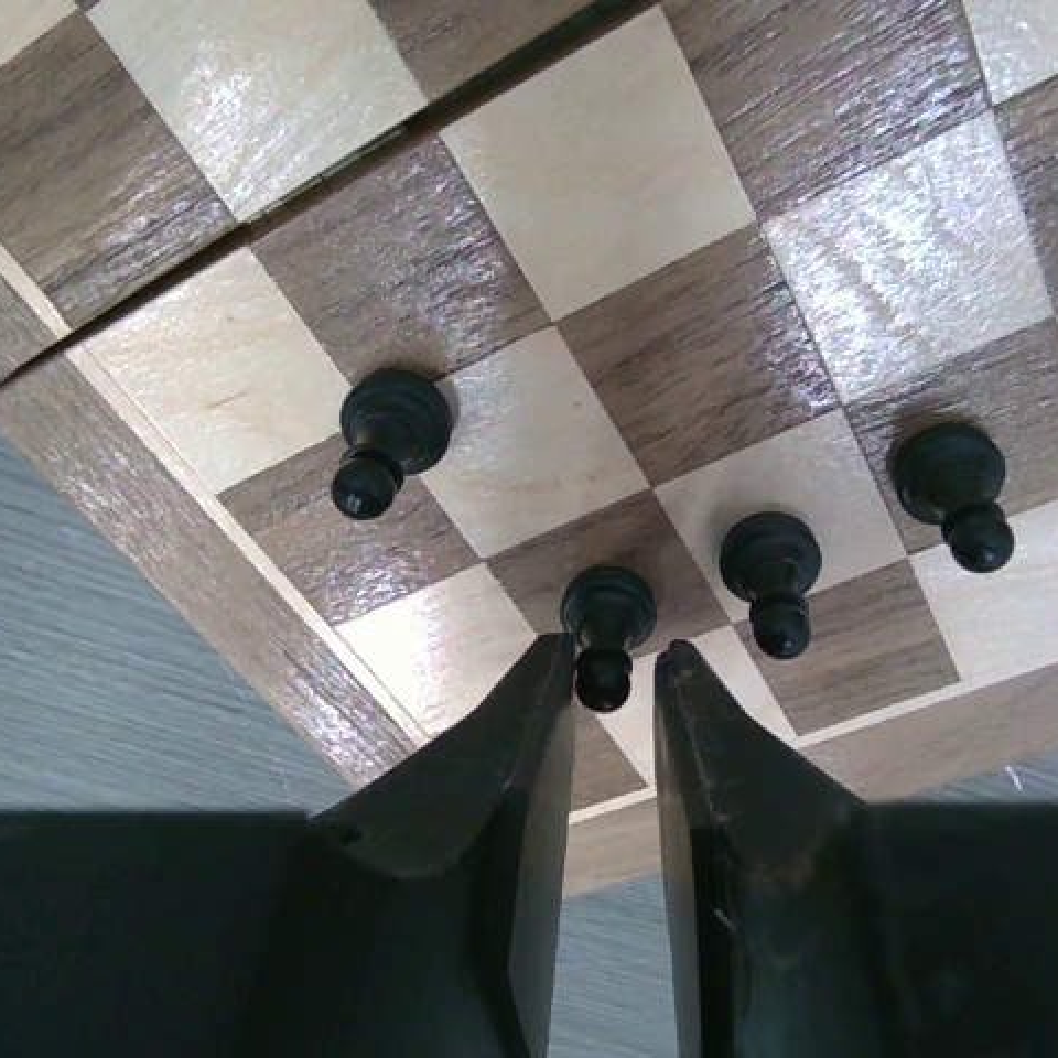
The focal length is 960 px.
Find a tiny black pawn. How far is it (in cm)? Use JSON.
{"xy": [395, 413], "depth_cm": 13.2}
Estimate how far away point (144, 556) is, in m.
0.155
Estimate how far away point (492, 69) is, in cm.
11.3
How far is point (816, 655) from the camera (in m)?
0.164
